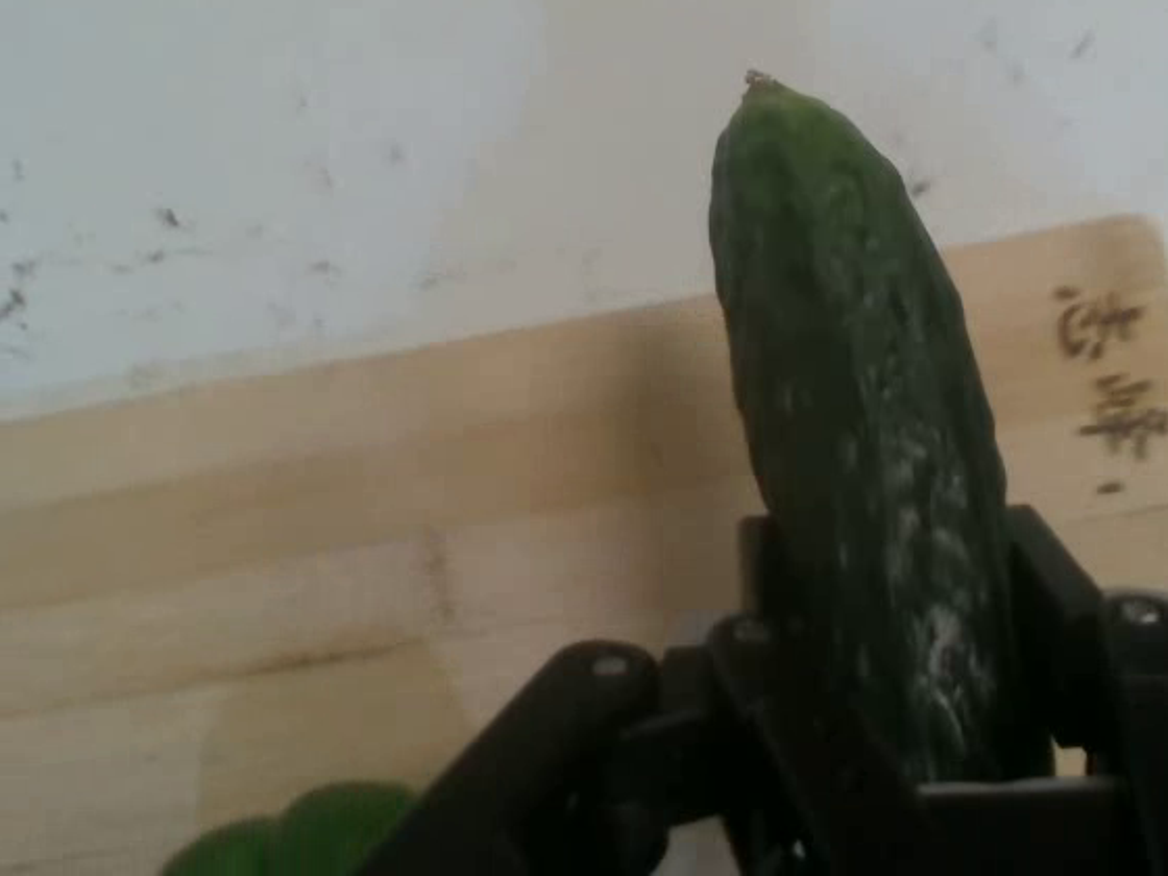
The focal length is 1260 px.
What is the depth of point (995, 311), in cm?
30.6
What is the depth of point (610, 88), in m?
0.347
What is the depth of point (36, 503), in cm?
30.3
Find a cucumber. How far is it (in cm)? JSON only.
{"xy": [879, 470], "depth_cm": 15.3}
